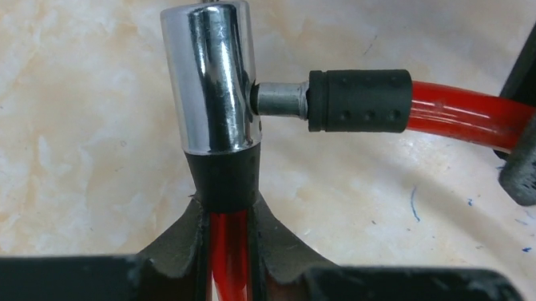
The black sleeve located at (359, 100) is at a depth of 9 centimetres.
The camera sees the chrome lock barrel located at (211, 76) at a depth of 9 centimetres.
